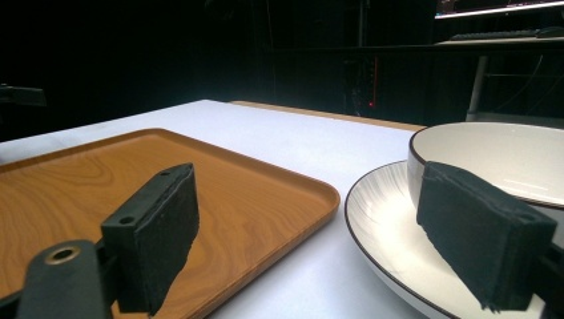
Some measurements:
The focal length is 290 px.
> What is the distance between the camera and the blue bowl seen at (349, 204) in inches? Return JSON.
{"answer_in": null}
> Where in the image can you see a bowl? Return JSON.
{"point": [506, 156]}
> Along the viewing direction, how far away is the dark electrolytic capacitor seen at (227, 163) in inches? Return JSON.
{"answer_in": null}
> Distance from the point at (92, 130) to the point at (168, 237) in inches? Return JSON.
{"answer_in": 22.5}
